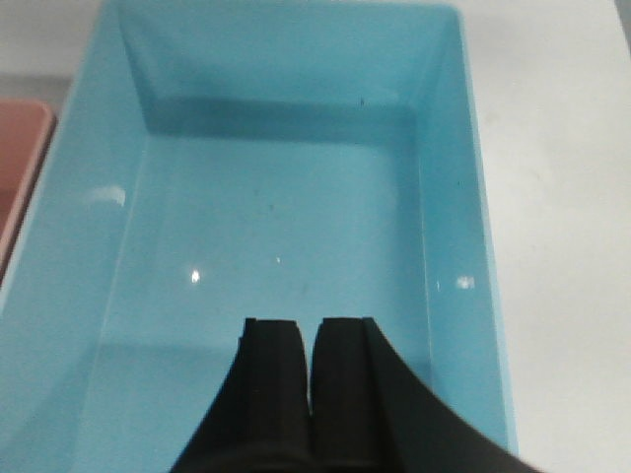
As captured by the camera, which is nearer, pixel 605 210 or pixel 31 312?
pixel 31 312

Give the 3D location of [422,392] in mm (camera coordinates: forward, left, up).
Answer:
(80, -18, -28)

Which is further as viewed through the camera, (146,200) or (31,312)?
(146,200)

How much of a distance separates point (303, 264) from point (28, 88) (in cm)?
30.2

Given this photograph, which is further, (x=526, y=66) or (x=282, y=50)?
(x=526, y=66)

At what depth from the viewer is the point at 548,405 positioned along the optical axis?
0.329 metres

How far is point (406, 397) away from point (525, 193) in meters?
0.370

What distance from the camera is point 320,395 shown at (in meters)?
0.087

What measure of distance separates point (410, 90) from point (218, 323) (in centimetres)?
23.6

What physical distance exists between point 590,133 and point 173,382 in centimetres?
40.2

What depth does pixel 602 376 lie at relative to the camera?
1.112ft

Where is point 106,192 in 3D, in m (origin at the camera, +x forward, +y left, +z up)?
(0.341, 0.144, 0.020)

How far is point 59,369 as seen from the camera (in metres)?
0.291

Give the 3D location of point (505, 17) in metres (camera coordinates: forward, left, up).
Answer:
(0.504, -0.197, 0.211)

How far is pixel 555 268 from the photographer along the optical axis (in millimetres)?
377

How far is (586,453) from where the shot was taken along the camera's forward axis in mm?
314

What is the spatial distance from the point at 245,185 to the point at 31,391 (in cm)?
19.8

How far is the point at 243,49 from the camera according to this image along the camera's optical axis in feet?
1.201

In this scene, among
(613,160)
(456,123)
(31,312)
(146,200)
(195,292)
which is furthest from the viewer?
(613,160)

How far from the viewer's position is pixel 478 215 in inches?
10.39

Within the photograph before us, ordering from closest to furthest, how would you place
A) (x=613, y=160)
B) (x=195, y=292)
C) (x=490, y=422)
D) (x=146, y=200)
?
(x=490, y=422), (x=195, y=292), (x=146, y=200), (x=613, y=160)

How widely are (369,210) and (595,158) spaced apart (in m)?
0.211

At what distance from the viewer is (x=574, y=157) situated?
425 millimetres
